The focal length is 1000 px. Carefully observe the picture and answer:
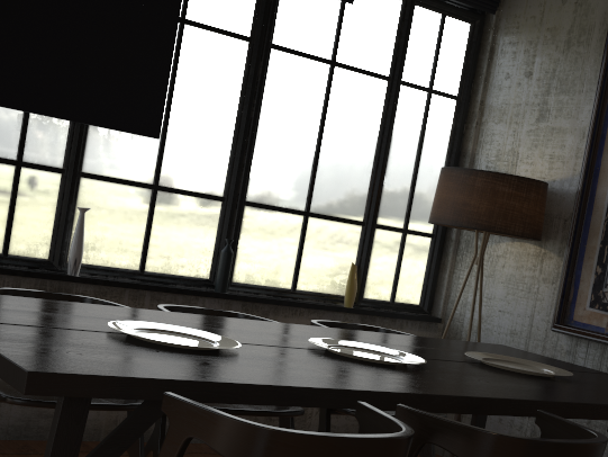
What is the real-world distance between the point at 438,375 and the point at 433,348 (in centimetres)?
106

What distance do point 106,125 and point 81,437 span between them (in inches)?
126

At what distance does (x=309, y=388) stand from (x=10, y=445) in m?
2.89

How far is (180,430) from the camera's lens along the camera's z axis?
2.78 metres

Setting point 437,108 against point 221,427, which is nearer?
point 221,427

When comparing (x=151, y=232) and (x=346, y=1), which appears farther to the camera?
(x=346, y=1)

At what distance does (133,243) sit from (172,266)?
320mm

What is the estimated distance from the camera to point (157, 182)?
6165 mm

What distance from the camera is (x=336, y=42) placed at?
6859mm

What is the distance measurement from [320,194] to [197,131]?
1.08 m

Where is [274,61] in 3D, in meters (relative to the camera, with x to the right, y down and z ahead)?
(-0.20, -1.09, 6.59)

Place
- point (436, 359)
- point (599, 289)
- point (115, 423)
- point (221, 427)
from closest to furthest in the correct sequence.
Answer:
point (221, 427) < point (436, 359) < point (115, 423) < point (599, 289)

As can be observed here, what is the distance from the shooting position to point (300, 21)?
21.9 ft

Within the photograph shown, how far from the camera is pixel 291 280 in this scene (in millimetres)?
6861

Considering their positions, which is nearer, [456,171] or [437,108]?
[456,171]

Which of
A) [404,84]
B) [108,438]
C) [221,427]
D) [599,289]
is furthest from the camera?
[404,84]

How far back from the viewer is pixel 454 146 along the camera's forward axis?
7585 mm

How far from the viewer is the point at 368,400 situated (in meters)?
3.47

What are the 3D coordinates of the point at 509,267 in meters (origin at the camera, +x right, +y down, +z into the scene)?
(1.45, 0.28, 7.17)

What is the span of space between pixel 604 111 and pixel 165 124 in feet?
9.40

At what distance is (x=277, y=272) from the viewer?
6784mm

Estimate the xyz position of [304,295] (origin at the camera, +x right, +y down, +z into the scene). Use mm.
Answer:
(-2, 465, 6918)

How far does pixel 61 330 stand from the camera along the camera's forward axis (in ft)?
11.8
